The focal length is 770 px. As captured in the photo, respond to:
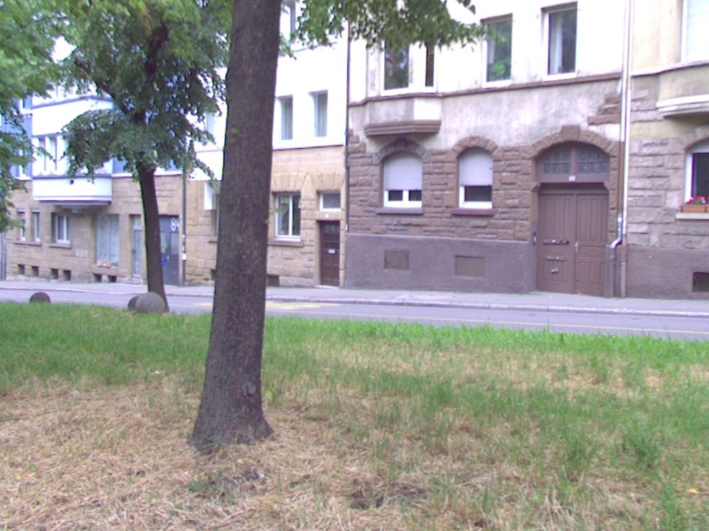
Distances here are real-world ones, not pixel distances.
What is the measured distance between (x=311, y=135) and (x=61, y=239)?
1755cm

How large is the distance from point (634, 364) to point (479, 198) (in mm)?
15107

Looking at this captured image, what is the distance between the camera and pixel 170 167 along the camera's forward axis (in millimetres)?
13245

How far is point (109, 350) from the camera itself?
8.51 m

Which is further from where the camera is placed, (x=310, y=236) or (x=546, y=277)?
(x=310, y=236)

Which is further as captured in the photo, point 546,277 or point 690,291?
point 546,277

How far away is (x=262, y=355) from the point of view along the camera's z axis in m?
7.85

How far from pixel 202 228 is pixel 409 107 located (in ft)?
35.5

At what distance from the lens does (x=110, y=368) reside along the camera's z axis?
294 inches

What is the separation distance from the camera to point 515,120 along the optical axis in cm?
2001

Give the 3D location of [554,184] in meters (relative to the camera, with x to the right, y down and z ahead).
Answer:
(5.16, -2.04, 19.69)

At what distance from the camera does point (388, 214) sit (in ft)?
74.8

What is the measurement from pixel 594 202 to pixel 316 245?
950cm

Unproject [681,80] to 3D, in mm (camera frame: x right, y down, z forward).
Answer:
(7211, -3968, 16807)

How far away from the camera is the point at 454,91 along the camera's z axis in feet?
69.5

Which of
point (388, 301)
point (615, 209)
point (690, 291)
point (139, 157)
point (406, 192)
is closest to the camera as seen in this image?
point (139, 157)

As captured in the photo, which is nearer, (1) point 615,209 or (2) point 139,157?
(2) point 139,157

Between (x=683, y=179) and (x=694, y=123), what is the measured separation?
3.98 ft

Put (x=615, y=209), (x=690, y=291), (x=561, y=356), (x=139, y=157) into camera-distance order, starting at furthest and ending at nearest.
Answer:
(x=615, y=209), (x=690, y=291), (x=139, y=157), (x=561, y=356)

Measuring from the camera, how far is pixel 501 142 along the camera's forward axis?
2034cm

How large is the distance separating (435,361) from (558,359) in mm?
1168

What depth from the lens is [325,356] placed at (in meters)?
7.93

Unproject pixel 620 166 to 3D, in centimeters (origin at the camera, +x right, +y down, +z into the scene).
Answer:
(633, -230, 1823)
